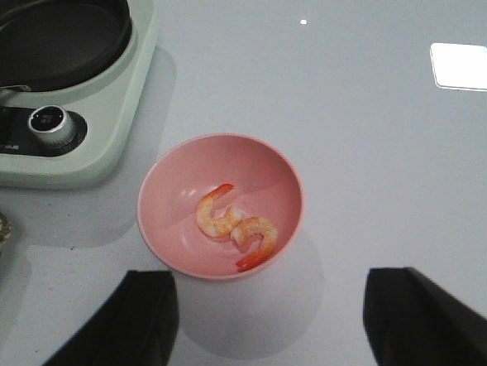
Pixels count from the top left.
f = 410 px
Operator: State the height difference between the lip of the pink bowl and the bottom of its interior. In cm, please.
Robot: around 5.2 centimetres
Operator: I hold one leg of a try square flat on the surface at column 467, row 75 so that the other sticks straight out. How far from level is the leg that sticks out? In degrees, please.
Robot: around 89 deg
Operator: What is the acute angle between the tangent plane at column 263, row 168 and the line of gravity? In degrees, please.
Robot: around 25 deg
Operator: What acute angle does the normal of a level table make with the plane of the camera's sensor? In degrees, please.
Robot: around 59 deg
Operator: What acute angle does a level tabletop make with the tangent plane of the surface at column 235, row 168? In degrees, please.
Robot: around 62 deg
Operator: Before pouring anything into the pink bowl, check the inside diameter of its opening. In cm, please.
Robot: around 12.6 centimetres
